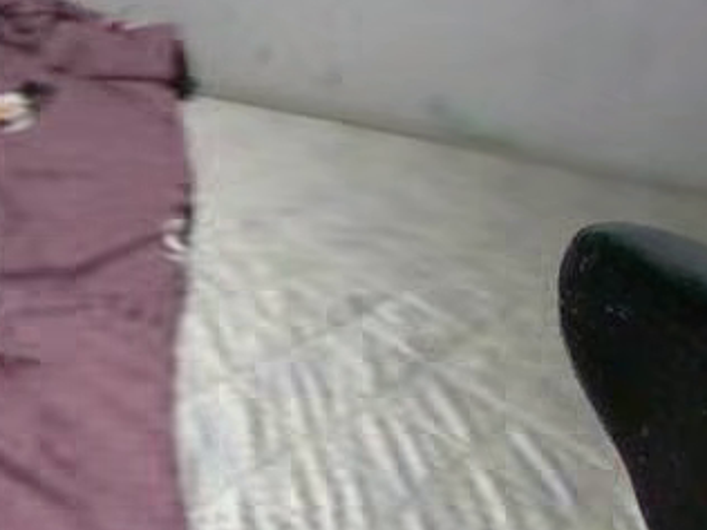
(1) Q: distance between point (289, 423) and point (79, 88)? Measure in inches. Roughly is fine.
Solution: 24
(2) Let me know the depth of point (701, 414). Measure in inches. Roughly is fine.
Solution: 3
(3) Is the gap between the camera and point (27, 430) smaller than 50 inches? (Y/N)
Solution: Y
